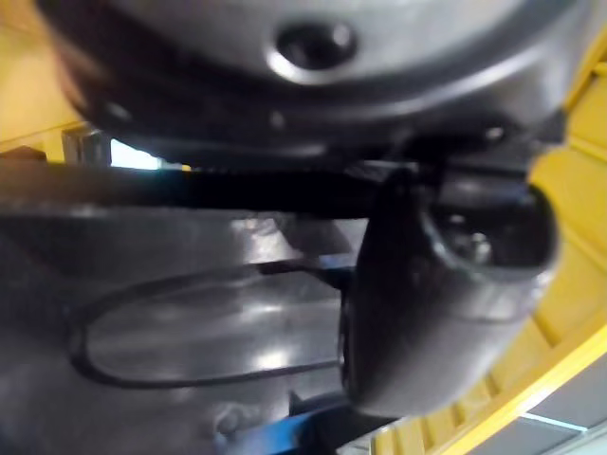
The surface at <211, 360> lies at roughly 0.091 m from the camera.
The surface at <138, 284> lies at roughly 0.074 m from the camera.
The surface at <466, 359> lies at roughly 0.060 m from the camera.
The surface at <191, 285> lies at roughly 0.077 m from the camera.
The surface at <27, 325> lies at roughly 0.069 m from the camera.
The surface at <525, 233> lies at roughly 0.053 m from the camera.
